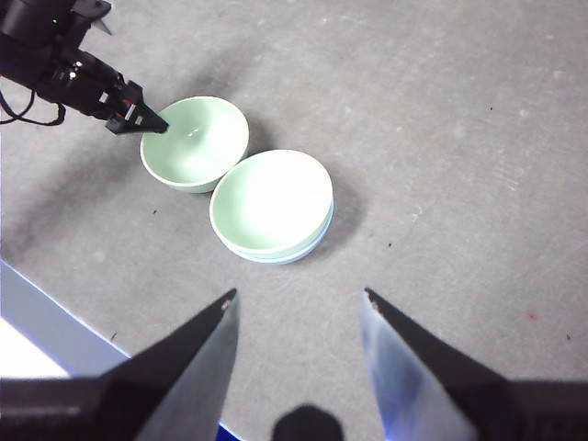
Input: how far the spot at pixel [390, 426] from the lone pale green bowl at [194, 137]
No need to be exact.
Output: Estimated: 52 cm.
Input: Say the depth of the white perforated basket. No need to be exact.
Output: This image doesn't seem to have a white perforated basket in it.
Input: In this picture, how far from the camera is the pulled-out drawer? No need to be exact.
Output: I can't see the pulled-out drawer here.
